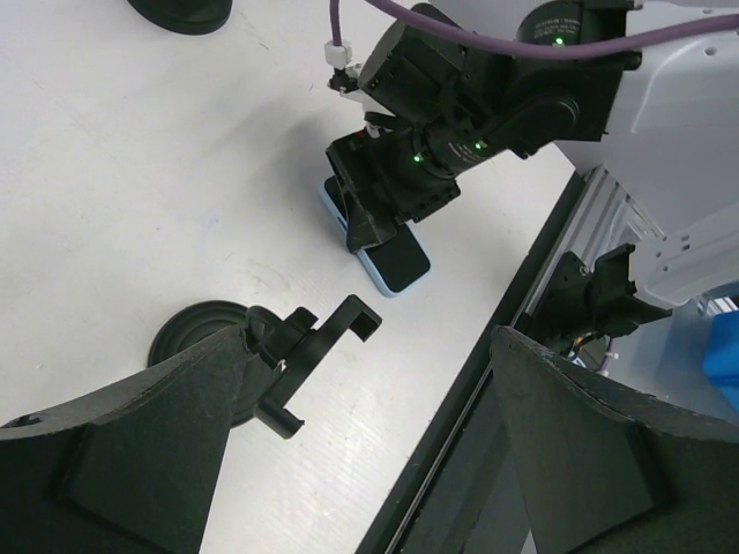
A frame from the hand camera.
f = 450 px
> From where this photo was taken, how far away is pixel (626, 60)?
The camera is 25.4 centimeters from pixel (626, 60).
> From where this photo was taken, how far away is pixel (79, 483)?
The camera is 6.7 centimeters from pixel (79, 483).
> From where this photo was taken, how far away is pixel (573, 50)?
The camera is 25.3 centimeters from pixel (573, 50).
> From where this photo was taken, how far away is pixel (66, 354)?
The camera is 35.1 centimeters from pixel (66, 354).
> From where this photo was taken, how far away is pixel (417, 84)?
The camera is 31.0 centimeters from pixel (417, 84).
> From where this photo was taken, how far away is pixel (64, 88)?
The camera is 40.1 centimeters from pixel (64, 88).
